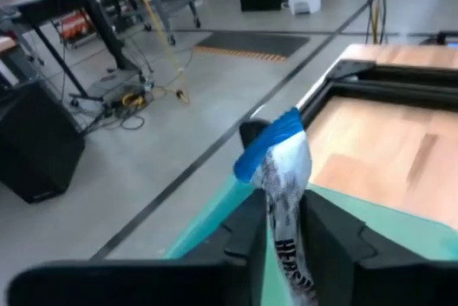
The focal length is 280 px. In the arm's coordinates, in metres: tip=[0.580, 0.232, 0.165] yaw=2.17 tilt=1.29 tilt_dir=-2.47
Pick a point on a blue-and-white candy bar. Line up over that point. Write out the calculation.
Blue-and-white candy bar: at (281, 170)
Going straight down, the gripper lands at: (284, 201)
Offset right in the image ≈ 0.001 m
Offset up in the image ≈ -0.001 m
Image right, in the arm's axes = (cos(yaw), sin(yaw)) = (cos(2.17), sin(2.17)) = (-0.564, 0.826)
Image up, in the arm's axes = (-sin(yaw), cos(yaw)) = (-0.826, -0.564)
Move = offset right × image right + offset up × image up = 0.001 × (-0.564, 0.826) + (-0.001) × (-0.826, -0.564) = (0.000, 0.001) m
Goal = tip + move = (0.580, 0.232) + (0.000, 0.001) = (0.580, 0.233) m
Distance to move = √(0.000² + 0.001²) = 0.001 m
Already lined up (within 0.02 m)? 0.001 < 0.02, so yes
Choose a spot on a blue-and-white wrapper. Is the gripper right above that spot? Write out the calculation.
Blue-and-white wrapper: at (288, 253)
Going straight down, the gripper lands at: (284, 201)
Offset right in the image ≈ -0.002 m
Offset up in the image ≈ -0.017 m
Image right, in the arm's axes = (cos(yaw), sin(yaw)) = (cos(2.17), sin(2.17)) = (-0.564, 0.826)
Image up, in the arm's axes = (-sin(yaw), cos(yaw)) = (-0.826, -0.564)
Move = offset right × image right + offset up × image up = -0.002 × (-0.564, 0.826) + (-0.017) × (-0.826, -0.564) = (0.015, 0.008) m
Goal = tip + move = (0.580, 0.232) + (0.015, 0.008) = (0.595, 0.240) m
Distance to move = √(0.015² + 0.008²) = 0.017 m
Lined up (within 0.02 m)? 0.017 < 0.02, so yes
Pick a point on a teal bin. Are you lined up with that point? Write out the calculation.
Teal bin: at (395, 228)
Going straight down, the gripper lands at: (284, 201)
Offset right in the image ≈ 0.066 m
Offset up in the image ≈ 0.053 m, ignoring height (the point only appears below the landing spot because of the viewpoint)
Image right, in the arm's axes = (cos(yaw), sin(yaw)) = (cos(2.17), sin(2.17)) = (-0.564, 0.826)
Image up, in the arm's axes = (-sin(yaw), cos(yaw)) = (-0.826, -0.564)
Move = offset right × image right + offset up × image up = 0.066 × (-0.564, 0.826) + 0.053 × (-0.826, -0.564) = (-0.081, 0.025) m
Goal = tip + move = (0.580, 0.232) + (-0.081, 0.025) = (0.499, 0.257) m
Distance to move = √((-0.081)² + 0.025²) = 0.085 m
Lined up (within 0.02 m)? 0.085 ≥ 0.02, so no
